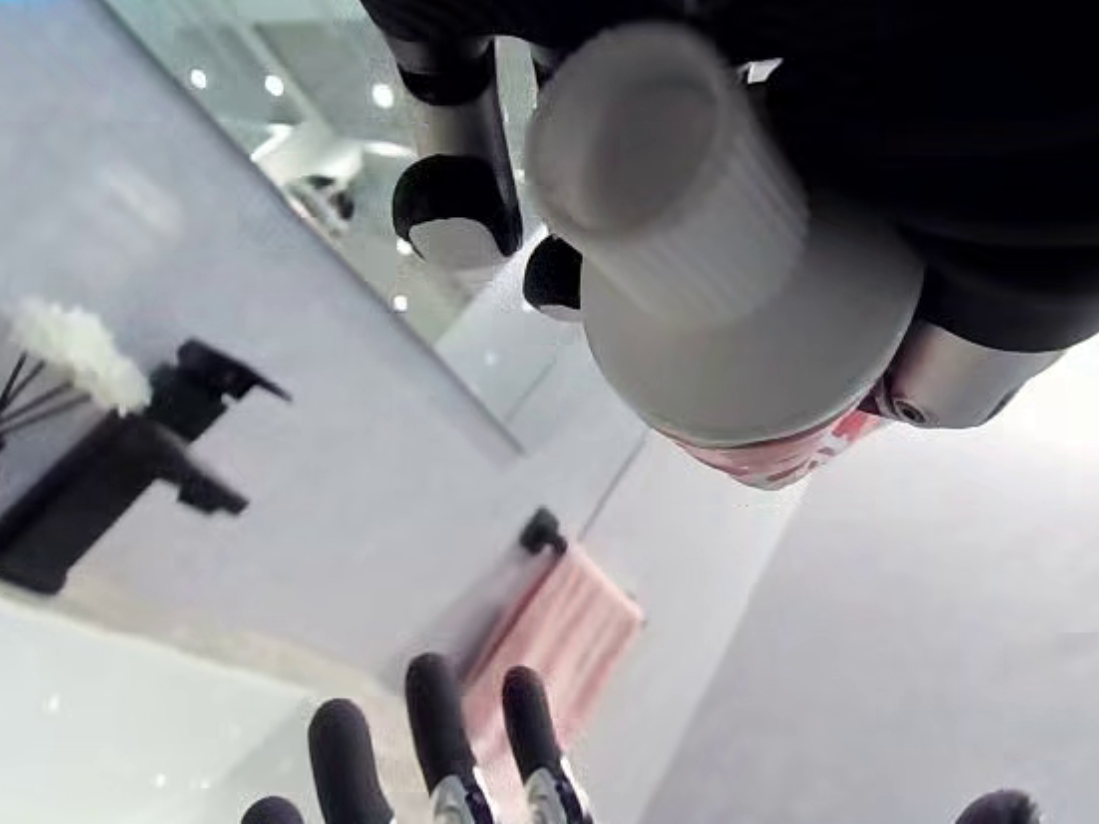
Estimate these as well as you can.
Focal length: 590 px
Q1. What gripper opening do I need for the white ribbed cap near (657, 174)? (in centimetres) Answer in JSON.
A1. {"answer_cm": 2.4}

